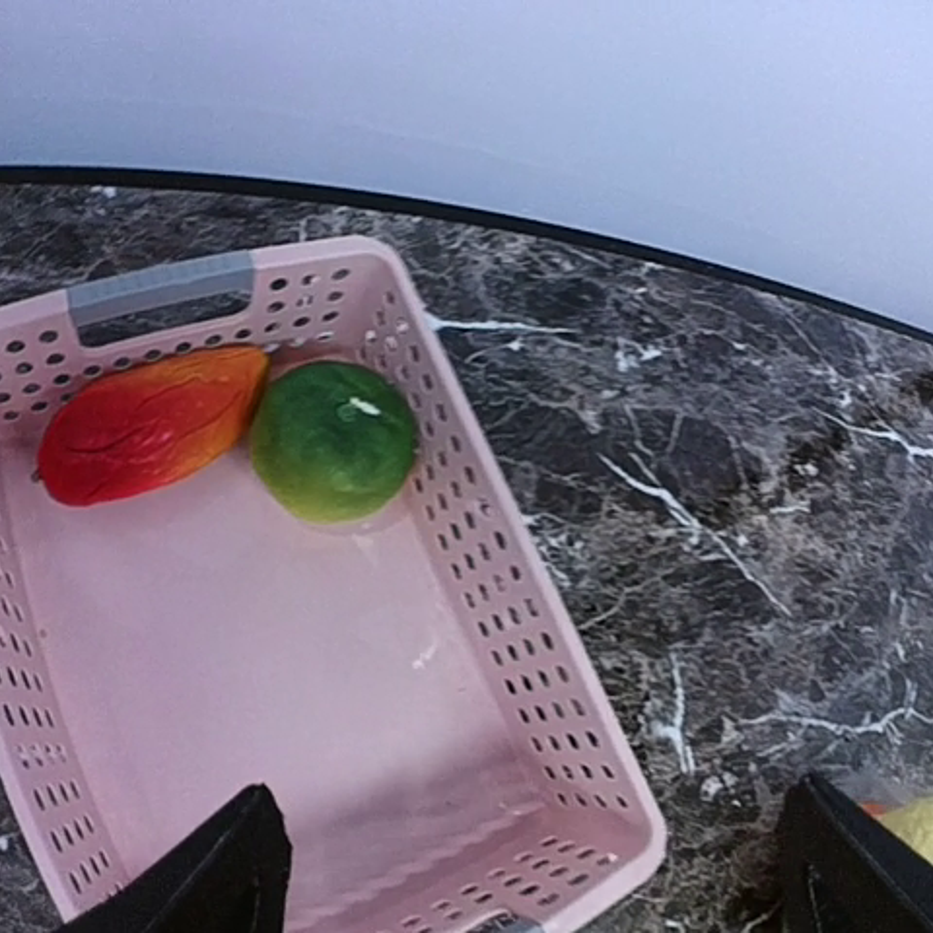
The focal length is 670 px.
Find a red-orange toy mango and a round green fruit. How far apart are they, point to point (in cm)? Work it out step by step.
Red-orange toy mango: pixel (154, 422), depth ≈ 24.7 cm
Round green fruit: pixel (335, 436), depth ≈ 26.9 cm
Gap in the image plane ≈ 7.4 cm
Depth gap = 26.9 - 24.7 = 2.2 cm
Straight-line distance = √(gap in the image plane² + depth gap²) = √(7.4² + 2.2²) = 7.7 cm
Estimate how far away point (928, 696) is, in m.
0.45
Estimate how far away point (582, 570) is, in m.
0.36
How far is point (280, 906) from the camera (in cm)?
8.6
